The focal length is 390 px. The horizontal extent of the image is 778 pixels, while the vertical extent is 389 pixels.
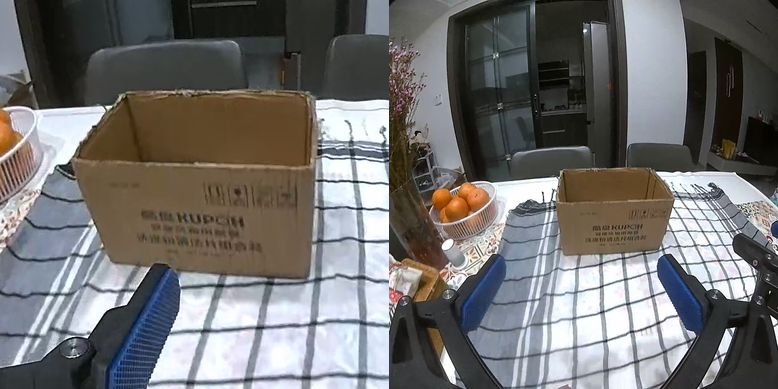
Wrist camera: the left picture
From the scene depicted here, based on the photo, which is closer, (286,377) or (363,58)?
(286,377)

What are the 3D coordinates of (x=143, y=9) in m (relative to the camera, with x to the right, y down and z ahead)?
(-0.261, -0.801, 1.583)

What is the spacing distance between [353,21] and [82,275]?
136.2 cm

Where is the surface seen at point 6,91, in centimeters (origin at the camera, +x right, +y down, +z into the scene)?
(-93.1, -45.9, 167.8)

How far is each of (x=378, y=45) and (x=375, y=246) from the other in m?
0.50

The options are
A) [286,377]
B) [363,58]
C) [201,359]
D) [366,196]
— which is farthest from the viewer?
[363,58]

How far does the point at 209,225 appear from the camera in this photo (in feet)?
1.21

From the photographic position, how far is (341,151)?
57.1cm

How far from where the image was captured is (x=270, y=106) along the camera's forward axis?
0.43 m

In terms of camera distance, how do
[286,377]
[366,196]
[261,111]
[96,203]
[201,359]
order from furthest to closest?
[366,196] → [261,111] → [96,203] → [201,359] → [286,377]

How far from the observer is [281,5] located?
3.04 meters

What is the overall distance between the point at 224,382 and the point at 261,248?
0.13 meters

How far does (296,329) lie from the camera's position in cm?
34.9

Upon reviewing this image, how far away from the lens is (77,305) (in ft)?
1.32

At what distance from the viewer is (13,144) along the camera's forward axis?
0.58 m

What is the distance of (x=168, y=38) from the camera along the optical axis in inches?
65.11

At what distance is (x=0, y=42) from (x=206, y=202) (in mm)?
1822

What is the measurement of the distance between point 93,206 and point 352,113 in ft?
1.64

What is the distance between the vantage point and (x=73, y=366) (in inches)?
3.15

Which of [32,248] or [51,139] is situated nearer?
[32,248]

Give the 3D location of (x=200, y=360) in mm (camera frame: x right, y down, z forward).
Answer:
(-1, 154, 343)

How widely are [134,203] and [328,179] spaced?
287 millimetres
